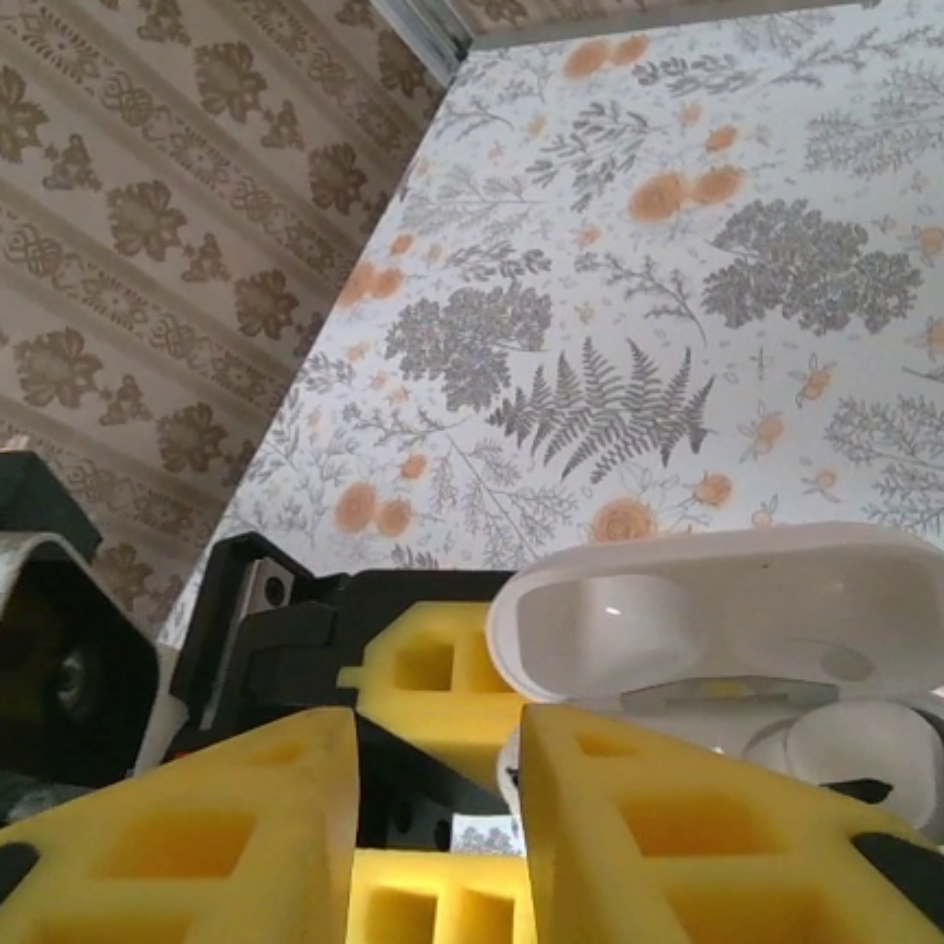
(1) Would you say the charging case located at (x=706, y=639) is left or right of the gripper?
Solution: Right.
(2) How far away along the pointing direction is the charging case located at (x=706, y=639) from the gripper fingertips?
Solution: 0.024 m.
